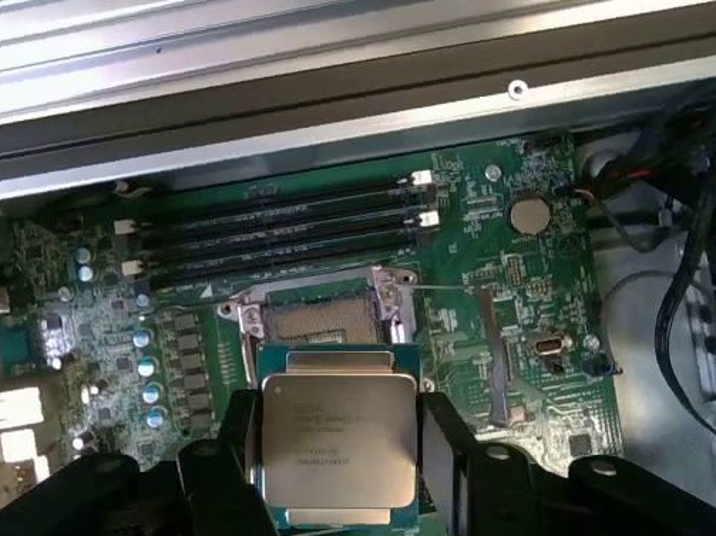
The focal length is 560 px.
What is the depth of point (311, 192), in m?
0.289
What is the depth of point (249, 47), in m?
0.315
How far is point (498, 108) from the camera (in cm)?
13.9
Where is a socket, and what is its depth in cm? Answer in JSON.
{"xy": [319, 313], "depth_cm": 28.5}
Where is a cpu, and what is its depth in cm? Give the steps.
Position in the image: (336, 432)
Opposite edges: (338, 349), (338, 525)
Span in pixels = 525 − 349 = 176 px
Actual span ≈ 4.2 cm
Distance = focal length × actual span / span in pixels = 560 × 4.2 / 176 = 13.4 cm
